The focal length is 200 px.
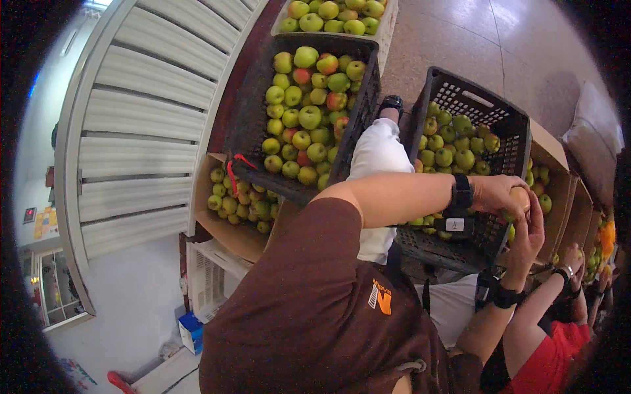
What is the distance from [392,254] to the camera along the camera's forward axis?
0.41 m

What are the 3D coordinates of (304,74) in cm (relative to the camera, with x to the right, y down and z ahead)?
(-5.8, -39.9, 55.2)

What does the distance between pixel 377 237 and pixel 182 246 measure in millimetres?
924

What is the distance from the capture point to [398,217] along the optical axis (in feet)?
0.87

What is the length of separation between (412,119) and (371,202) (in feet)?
1.91

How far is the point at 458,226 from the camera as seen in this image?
0.26 m

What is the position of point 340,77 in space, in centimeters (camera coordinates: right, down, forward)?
(5.3, -35.9, 51.1)

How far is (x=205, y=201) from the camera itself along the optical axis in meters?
0.77

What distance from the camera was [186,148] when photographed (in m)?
0.67

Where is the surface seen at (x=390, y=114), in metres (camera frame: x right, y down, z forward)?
(0.239, -0.303, 0.642)

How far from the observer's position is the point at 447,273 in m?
0.43

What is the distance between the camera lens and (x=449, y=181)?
0.806 ft

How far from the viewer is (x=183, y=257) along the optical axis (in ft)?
2.69

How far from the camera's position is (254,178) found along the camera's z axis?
29.38 inches
